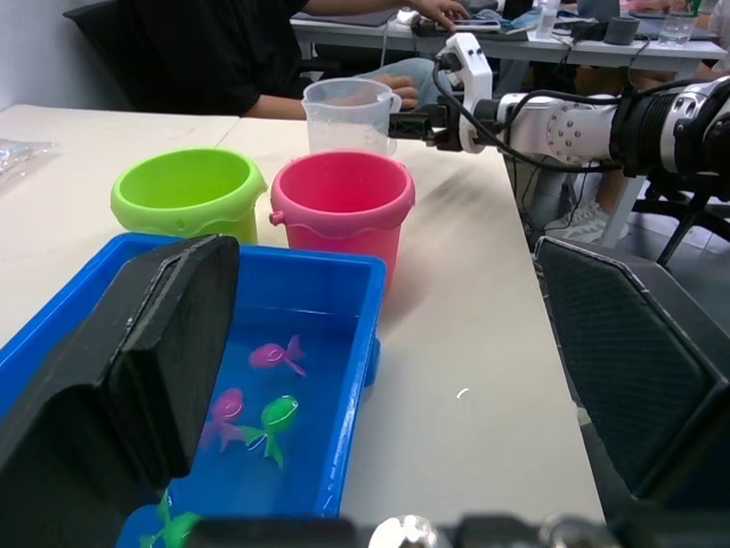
The z-distance from the camera to the spot at (122, 247) is 306 mm.
The camera sees the spot at (266, 368) at a depth of 296 mm.
The camera sees the spot at (503, 347) at a depth of 339 mm.
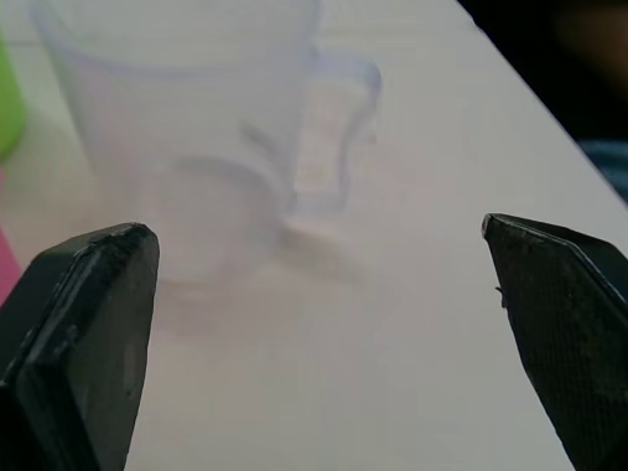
The z-distance from the camera to the spot at (560, 300) is 75 mm.
The camera sees the spot at (522, 320) at a depth of 87 mm.
The camera sees the spot at (79, 431) at a depth of 60 mm.
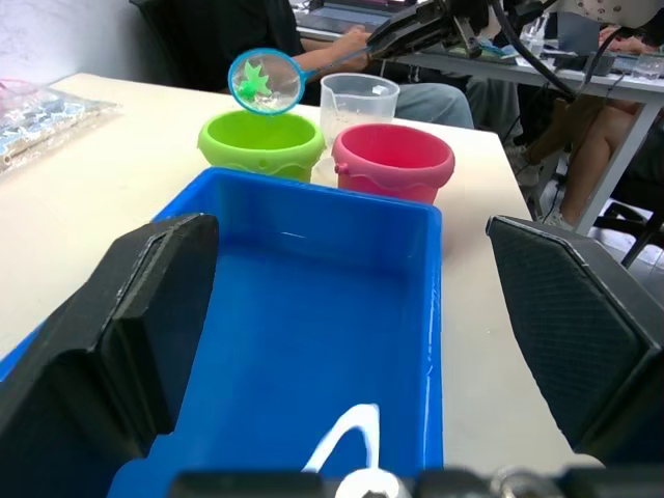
The z-distance from the camera to the spot at (134, 455) is 68 mm.
The camera sees the spot at (542, 282) at a depth of 76 mm.
The camera sees the spot at (525, 337) at a depth of 84 mm.
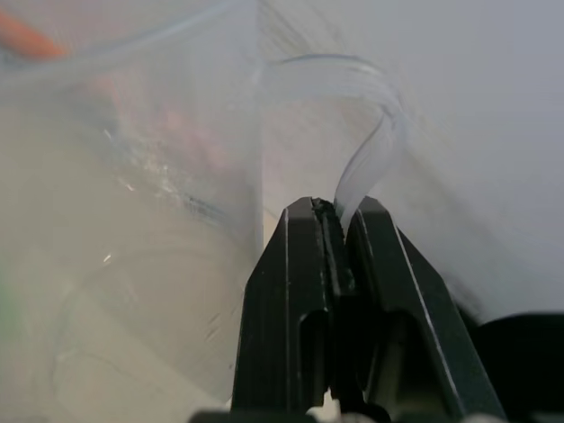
The z-distance from the camera to the spot at (321, 258) is 64 mm.
The camera sees the spot at (347, 249) at a depth of 68 mm.
The camera sees the spot at (356, 233) at a depth of 68 mm.
